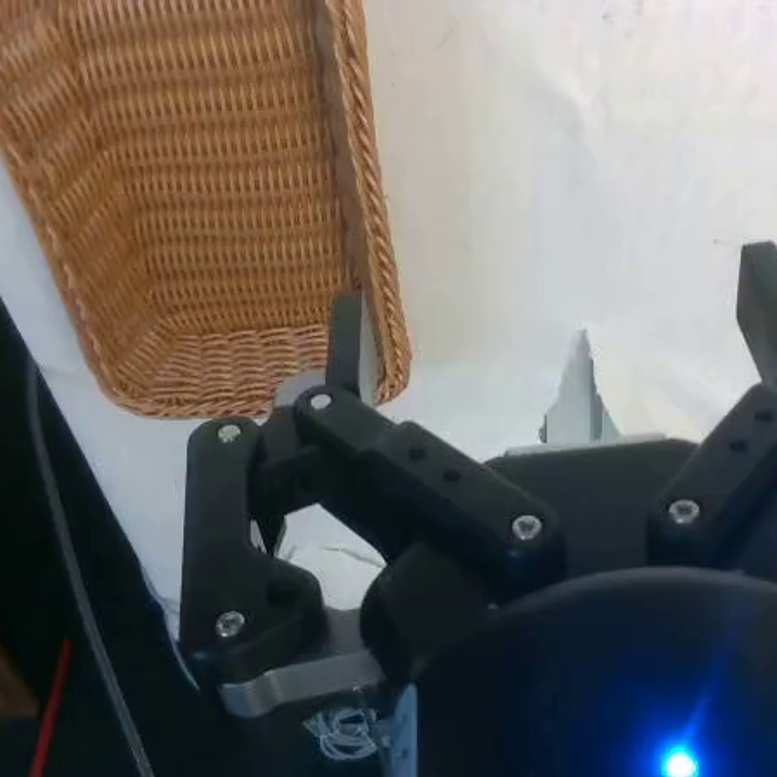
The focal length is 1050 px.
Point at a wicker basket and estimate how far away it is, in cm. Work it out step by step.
Position in the image: (180, 172)
Edges: (29, 219), (377, 170)
Size in the image = √((377 − 29)² + (219 − 170)²) = 351 px
Real size ≈ 18.7 cm
Depth = focal length × real size ÷ size in the image = 1050 × 18.7 ÷ 351 = 55.9 cm
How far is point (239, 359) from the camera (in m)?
0.676
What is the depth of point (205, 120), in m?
0.564
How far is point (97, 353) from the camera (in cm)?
62.7
